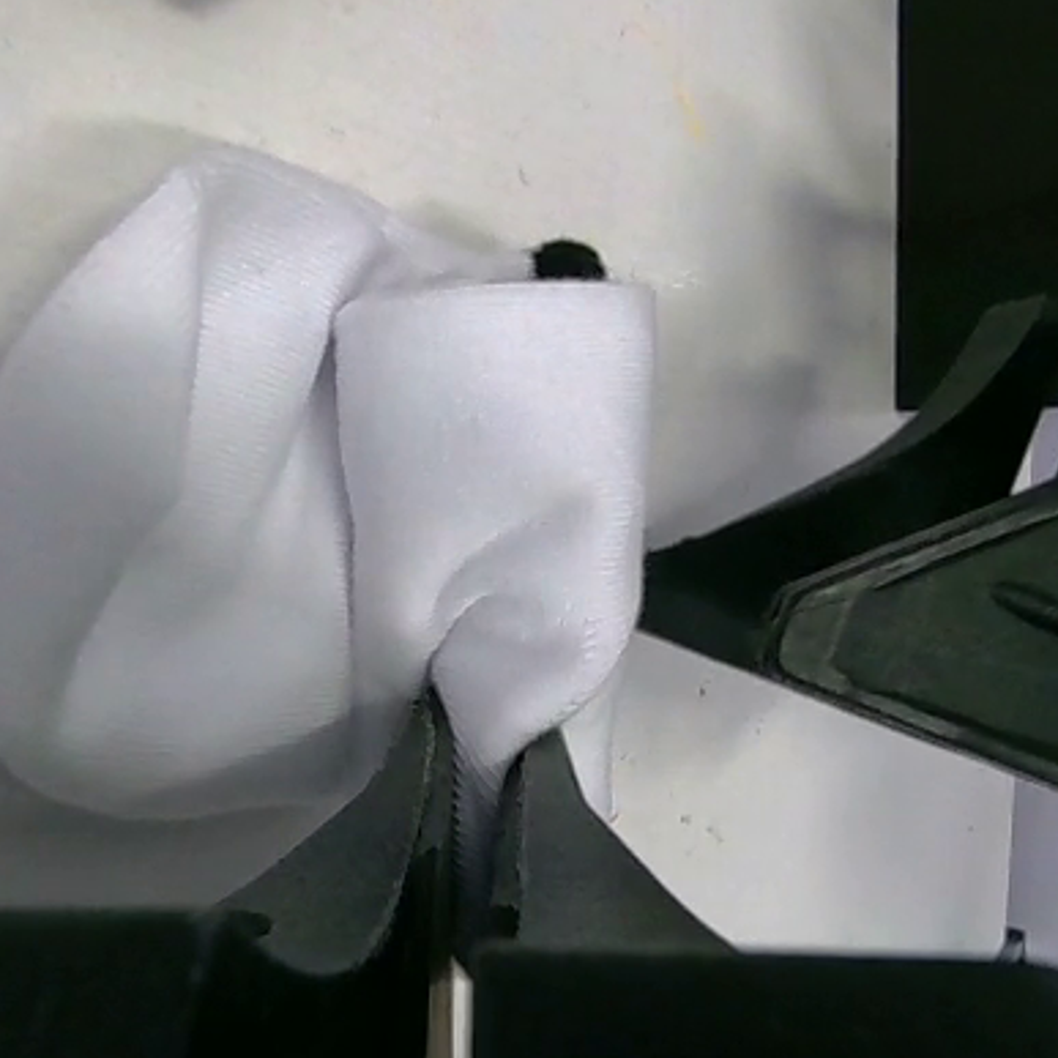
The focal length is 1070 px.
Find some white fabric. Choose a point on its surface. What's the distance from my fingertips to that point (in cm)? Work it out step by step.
Where the fingertips would meet: at (494, 730), depth ≈ 14.9 cm
White fabric: at (307, 460), depth ≈ 14.6 cm
Ahead = object depth - fingertip depth = 14.6 - 14.9 = -0.3 cm
Right of the fingertips ≈ -2.5 cm
Down from the fingertips ≈ -3.7 cm
Total distance = √(ahead² + right² + down²) = √((-0.3)² + (-2.5)² + (-3.7)²) = 4.5 cm
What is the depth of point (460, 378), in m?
0.140
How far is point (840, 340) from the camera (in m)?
0.336
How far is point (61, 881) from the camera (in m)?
0.128
